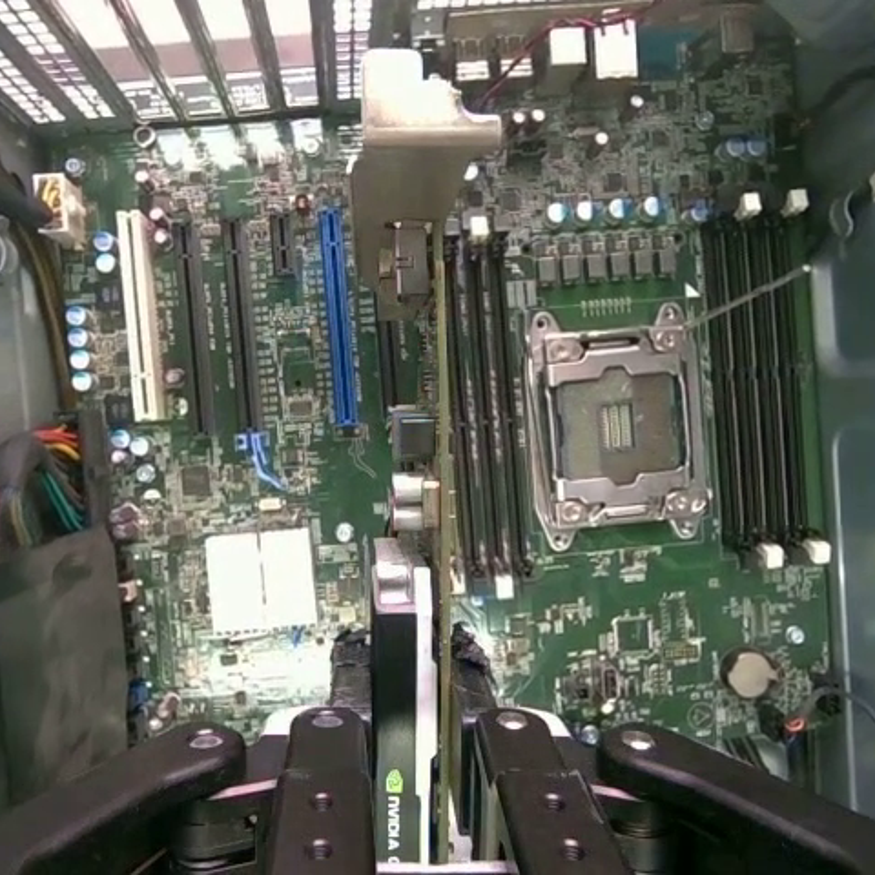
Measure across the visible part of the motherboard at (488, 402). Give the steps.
True size ≈ 30.5 cm
Edge pixels: (110, 426), (814, 382)
Size in pixels = sqrt((814 - 110)^2 + (426 - 382)^2) = 705 px
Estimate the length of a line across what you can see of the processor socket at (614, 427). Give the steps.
True size ≈ 8.4 cm
Edge pixels: (606, 330), (623, 524)
Size in pixels = sqrt((623 - 606)^2 + (524 - 330)^2) = 195 px
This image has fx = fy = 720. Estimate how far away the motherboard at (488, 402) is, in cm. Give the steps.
Depth = focal length * true size / size in pixels = 720 * 30.5 / 705 = 31.1 cm
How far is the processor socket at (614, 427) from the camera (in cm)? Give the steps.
Depth = focal length * true size / size in pixels = 720 * 8.4 / 195 = 31.0 cm
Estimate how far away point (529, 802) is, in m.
0.083
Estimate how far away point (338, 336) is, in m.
0.298
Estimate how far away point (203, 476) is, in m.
0.306
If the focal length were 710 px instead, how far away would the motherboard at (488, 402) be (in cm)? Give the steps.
Depth = focal length * true size / size in pixels = 710 * 30.5 / 705 = 30.7 cm
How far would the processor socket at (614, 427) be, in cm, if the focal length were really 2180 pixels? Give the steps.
Depth = focal length * true size / size in pixels = 2180 * 8.4 / 195 = 93.9 cm
